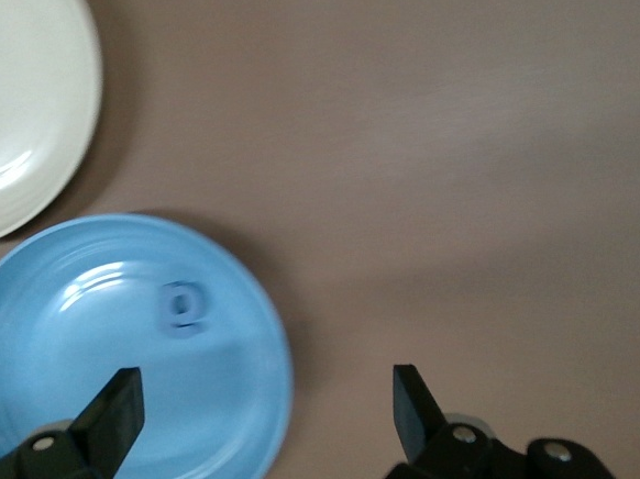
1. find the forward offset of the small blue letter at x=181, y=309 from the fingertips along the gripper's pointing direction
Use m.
0.096 m
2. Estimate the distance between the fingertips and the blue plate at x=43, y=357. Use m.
0.181 m
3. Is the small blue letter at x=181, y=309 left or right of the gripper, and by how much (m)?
Left by 0.059 m
